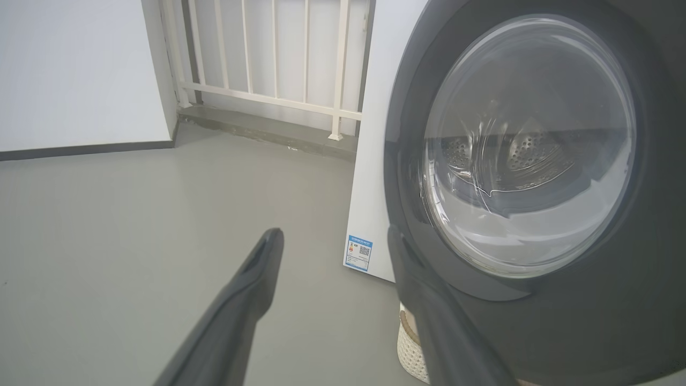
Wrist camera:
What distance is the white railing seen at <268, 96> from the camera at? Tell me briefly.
The distance between the lens and the white railing seen at <268, 96> is 1448 mm.
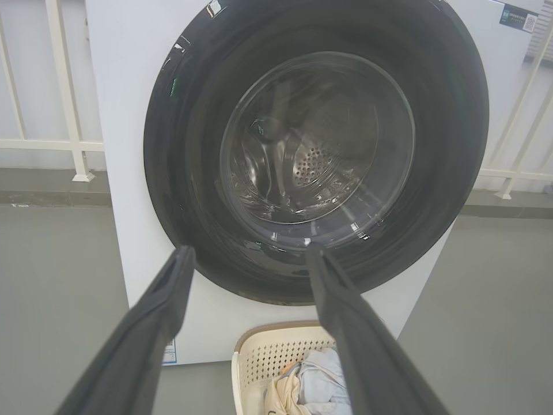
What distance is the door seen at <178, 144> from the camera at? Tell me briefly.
The distance between the lens and the door seen at <178, 144> is 338 mm.
